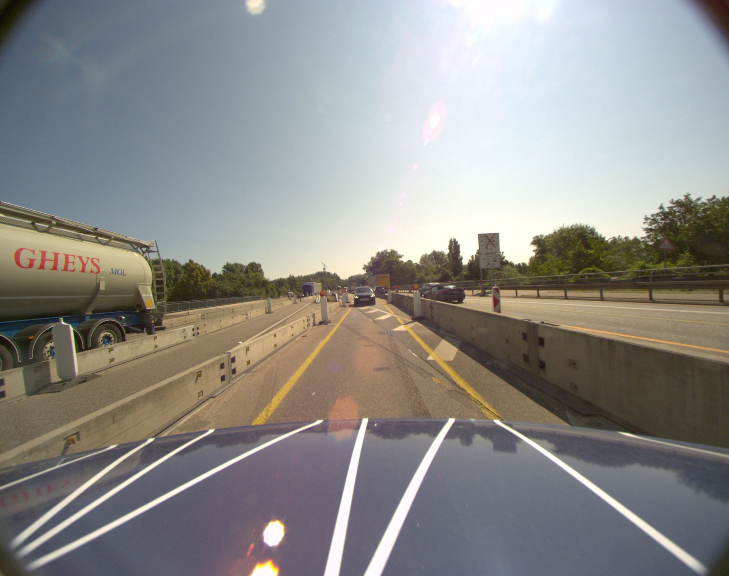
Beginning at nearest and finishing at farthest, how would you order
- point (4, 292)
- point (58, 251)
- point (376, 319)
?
point (4, 292) < point (58, 251) < point (376, 319)

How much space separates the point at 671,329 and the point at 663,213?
21367 millimetres

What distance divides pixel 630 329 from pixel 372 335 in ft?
24.8

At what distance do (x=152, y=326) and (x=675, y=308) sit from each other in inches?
783

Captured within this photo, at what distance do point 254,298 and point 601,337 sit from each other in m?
64.2

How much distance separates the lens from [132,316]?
29.2 feet

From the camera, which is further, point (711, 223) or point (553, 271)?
point (553, 271)

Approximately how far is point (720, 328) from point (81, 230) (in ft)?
55.4

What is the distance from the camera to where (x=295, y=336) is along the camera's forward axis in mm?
8298

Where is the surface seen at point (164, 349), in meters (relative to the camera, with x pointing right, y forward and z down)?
(-6.34, 8.06, 1.85)

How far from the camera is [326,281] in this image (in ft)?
151

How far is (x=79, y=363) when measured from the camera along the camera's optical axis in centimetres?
543

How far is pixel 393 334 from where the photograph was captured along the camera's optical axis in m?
9.20

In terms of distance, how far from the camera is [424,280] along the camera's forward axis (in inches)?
2708

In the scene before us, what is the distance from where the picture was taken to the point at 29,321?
5.99 meters

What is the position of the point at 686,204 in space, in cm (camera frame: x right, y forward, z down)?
(2372, 1893, -641)

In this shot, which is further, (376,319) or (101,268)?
(376,319)

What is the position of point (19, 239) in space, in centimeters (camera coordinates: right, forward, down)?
(-754, 558, -111)

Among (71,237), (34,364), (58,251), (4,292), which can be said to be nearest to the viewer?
(4,292)

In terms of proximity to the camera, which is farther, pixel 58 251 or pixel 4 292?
pixel 58 251

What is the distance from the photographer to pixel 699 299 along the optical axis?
1102cm

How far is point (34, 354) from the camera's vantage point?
5.45m

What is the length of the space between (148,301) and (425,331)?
10.0 meters
